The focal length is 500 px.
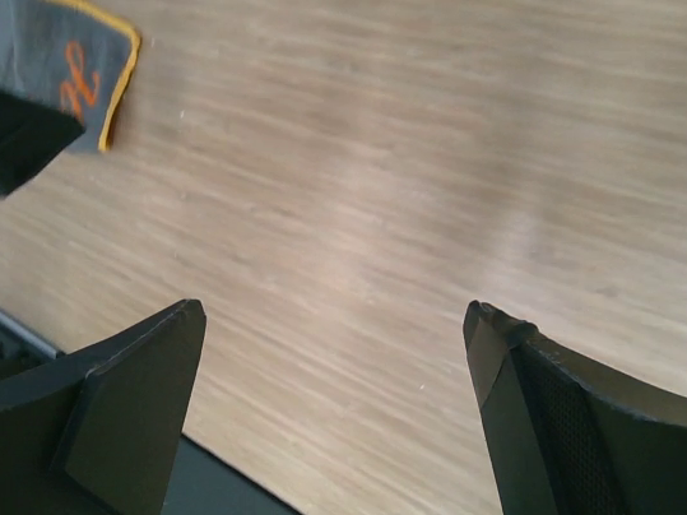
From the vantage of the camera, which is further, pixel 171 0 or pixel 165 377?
pixel 171 0

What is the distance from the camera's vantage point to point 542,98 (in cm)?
25.4

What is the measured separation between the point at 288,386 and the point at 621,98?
0.911 ft

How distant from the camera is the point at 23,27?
41.9 cm

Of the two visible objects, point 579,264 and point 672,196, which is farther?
point 579,264

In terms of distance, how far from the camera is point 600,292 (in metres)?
0.258

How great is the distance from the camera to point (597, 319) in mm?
261

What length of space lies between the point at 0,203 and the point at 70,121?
0.854ft

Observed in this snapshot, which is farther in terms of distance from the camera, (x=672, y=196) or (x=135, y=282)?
(x=135, y=282)

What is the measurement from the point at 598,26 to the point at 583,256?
0.371 feet

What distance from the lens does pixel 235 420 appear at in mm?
402

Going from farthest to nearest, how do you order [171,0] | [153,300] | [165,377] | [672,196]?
[153,300] > [171,0] > [672,196] > [165,377]

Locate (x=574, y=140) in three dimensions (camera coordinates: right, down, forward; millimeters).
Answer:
(117, -59, 251)

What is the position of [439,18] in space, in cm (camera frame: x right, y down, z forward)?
(5.3, -13.1, 27.2)

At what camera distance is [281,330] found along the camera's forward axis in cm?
36.3

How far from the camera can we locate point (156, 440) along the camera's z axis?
0.377ft

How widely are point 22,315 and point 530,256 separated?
0.518 metres

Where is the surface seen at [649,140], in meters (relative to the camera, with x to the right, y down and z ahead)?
(0.146, -0.056, 0.236)

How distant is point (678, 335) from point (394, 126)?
185 mm

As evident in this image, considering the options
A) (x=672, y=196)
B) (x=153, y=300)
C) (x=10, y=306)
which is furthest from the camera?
(x=10, y=306)

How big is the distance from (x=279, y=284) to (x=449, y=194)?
0.139m

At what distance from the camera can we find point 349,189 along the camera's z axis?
1.038ft

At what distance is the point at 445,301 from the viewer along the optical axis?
0.299 m
